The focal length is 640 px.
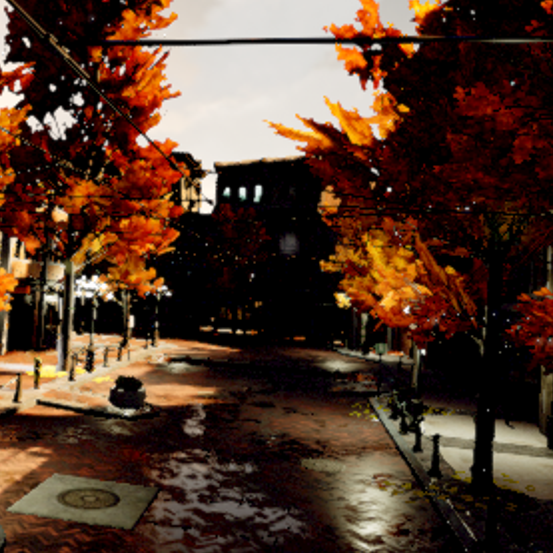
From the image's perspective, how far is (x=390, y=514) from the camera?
11.9 meters

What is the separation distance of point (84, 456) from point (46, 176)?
39.4 feet

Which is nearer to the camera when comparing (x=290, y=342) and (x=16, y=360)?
(x=16, y=360)

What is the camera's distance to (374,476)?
46.8ft

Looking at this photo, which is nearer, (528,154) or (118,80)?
(528,154)

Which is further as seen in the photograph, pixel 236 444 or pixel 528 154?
pixel 236 444

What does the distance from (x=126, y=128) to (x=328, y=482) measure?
42.2ft

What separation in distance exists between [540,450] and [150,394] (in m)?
11.3

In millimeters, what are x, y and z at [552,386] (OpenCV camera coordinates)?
(7556, 3072, 20078)

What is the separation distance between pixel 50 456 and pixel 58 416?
383cm

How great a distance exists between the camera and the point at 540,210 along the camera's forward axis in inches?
476

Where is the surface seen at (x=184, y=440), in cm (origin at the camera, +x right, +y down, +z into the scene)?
(-235, 394, 1545)

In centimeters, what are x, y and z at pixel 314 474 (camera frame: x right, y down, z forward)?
(64, 410, 1385)

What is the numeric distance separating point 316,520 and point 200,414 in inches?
321

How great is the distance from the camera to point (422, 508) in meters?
12.5

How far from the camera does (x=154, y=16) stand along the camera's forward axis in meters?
24.3

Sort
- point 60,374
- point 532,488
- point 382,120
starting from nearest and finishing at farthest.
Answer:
point 532,488, point 60,374, point 382,120

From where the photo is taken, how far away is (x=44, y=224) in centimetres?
2135

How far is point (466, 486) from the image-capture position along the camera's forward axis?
539 inches

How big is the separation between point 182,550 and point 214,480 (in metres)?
3.45

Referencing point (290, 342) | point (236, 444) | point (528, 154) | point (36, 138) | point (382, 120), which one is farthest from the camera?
point (290, 342)

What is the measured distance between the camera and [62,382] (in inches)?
822

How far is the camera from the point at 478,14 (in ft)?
40.5
